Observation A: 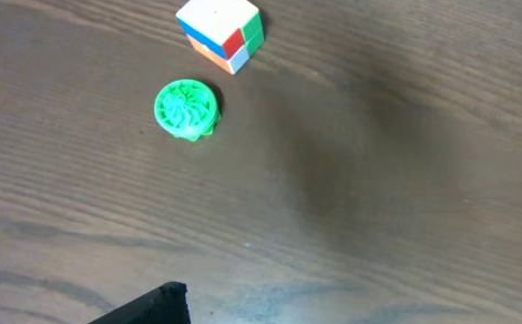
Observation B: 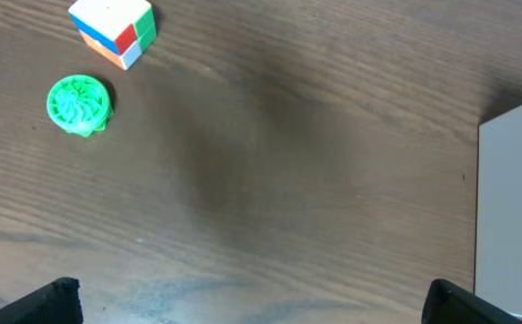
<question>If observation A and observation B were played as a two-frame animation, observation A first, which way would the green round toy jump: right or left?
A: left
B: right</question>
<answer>A: left</answer>
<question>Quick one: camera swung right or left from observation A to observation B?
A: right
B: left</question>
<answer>A: right</answer>
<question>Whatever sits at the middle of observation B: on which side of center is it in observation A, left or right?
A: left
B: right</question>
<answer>B: right</answer>
